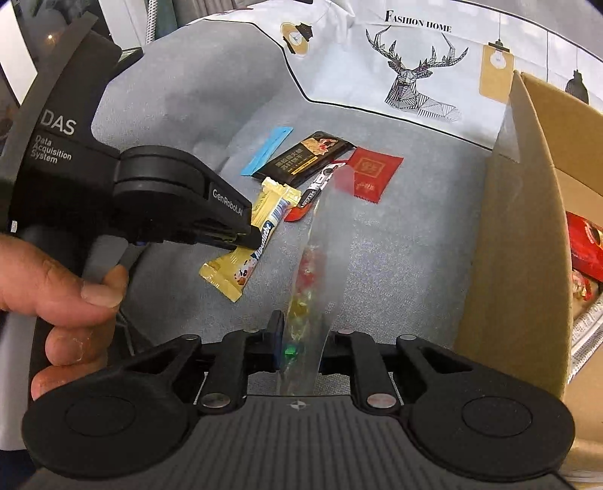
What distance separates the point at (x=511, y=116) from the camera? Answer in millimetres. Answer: 194 millimetres.
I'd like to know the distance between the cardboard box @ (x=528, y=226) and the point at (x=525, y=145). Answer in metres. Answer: 0.078 metres.
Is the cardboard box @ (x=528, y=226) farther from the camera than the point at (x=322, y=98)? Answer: No.
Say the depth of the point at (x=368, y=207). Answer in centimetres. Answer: 26.5 centimetres.
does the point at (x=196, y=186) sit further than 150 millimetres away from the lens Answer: No.
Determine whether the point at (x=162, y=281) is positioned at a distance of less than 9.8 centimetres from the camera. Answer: No.
